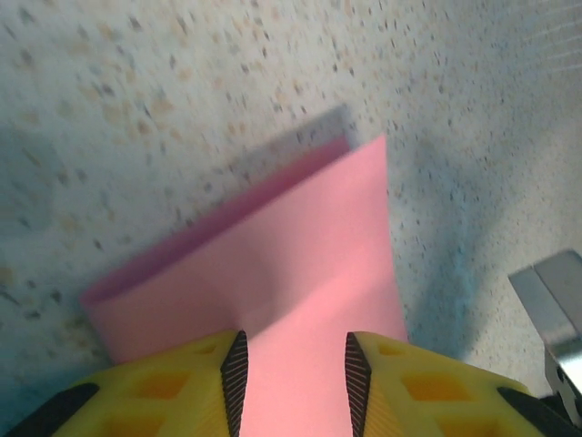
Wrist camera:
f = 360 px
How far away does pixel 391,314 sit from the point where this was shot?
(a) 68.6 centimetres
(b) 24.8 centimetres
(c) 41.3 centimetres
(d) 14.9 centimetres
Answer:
d
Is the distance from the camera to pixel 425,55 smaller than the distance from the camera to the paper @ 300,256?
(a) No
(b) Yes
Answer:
a
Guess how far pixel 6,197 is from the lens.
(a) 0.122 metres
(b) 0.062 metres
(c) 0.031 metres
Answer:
b
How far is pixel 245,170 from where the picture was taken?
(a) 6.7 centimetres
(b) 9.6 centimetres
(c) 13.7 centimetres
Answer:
b
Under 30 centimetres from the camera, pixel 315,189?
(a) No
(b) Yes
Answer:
b
